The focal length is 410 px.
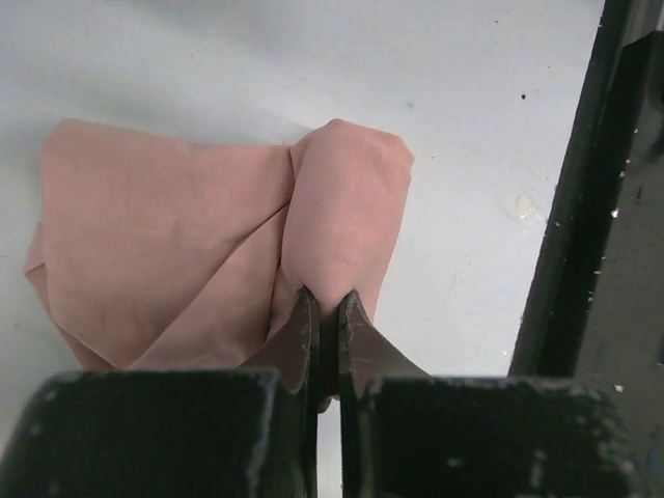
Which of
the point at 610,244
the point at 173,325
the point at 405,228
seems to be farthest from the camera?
the point at 610,244

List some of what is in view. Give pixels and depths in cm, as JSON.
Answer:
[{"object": "pale pink-beige underwear", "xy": [177, 249], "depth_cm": 14.4}]

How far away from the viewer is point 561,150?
198mm

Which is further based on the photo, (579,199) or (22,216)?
(579,199)

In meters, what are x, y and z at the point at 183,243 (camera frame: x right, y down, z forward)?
(-0.054, -0.003, 0.144)

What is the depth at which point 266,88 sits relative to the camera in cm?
16.0

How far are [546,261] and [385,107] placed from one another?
0.404 ft

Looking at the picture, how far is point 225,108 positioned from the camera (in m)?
0.156

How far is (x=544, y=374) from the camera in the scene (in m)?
0.215

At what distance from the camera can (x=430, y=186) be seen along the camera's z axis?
0.591 ft

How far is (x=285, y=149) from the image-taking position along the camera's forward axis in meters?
0.152

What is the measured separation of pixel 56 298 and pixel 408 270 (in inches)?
5.26

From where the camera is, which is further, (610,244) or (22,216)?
(610,244)

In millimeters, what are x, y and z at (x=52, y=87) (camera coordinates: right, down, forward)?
(-99, -58, 141)

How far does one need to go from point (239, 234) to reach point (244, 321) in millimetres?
31

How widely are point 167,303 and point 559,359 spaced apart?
0.192 metres

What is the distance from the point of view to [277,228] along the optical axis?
0.149 meters

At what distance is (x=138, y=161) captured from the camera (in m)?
0.140
